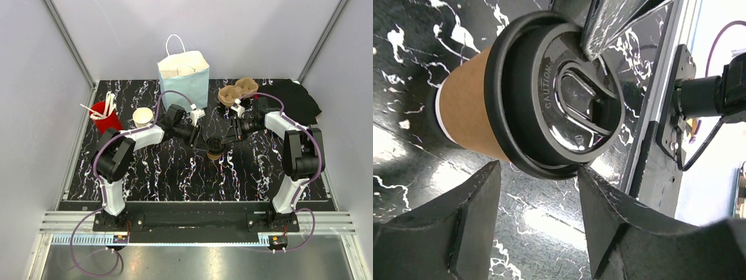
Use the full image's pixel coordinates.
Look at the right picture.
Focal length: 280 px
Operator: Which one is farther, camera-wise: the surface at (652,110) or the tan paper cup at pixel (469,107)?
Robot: the surface at (652,110)
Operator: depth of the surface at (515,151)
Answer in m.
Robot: about 0.125 m
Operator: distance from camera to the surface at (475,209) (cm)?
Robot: about 9.1 cm
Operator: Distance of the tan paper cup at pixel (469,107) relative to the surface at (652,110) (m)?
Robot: about 0.347 m
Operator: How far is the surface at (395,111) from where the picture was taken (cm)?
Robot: about 17.3 cm
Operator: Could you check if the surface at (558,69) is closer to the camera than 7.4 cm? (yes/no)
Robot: no
